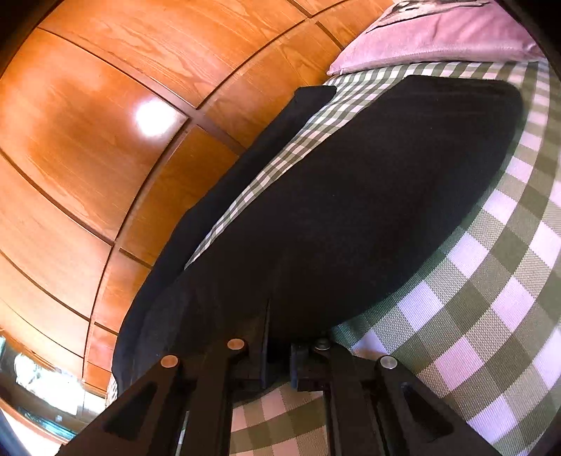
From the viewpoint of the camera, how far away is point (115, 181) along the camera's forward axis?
389 mm

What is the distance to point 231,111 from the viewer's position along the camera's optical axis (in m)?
0.40

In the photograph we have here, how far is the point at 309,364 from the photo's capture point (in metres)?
0.08

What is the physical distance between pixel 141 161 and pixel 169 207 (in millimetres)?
136

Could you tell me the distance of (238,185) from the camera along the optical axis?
0.985ft

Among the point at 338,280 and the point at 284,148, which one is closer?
the point at 338,280

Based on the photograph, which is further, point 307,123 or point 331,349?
point 307,123

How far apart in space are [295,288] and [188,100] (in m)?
0.46

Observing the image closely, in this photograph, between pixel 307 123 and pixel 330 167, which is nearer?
pixel 330 167

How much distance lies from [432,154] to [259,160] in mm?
244

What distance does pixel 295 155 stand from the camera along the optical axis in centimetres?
23.7

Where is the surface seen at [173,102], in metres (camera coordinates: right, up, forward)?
(-0.230, 0.304, 0.353)

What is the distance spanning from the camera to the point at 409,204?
89 mm

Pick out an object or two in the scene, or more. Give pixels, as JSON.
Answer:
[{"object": "pink cushion", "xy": [438, 39]}, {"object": "dark printed graphic", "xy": [426, 9]}]

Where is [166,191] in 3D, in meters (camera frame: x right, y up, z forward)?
(-0.264, 0.121, 0.446)

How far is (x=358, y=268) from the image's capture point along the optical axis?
0.320 feet

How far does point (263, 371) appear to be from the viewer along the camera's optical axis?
67 mm

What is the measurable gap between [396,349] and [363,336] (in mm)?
18
